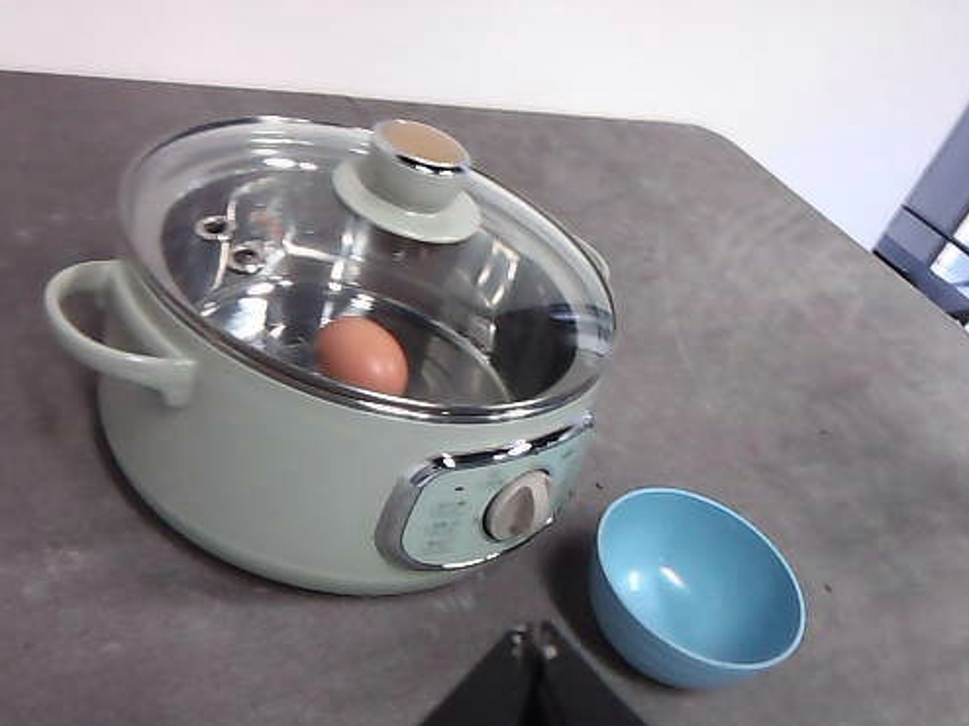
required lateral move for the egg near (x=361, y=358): left
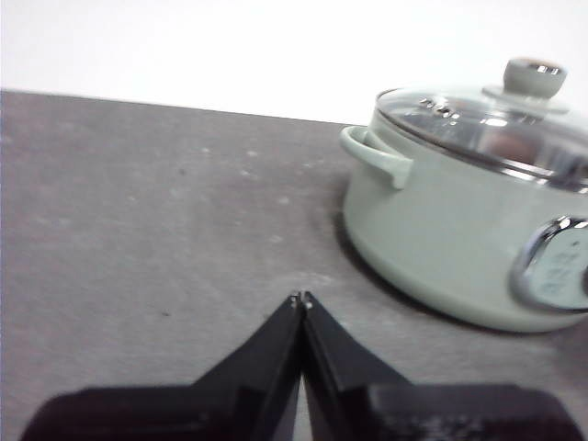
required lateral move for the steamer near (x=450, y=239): right
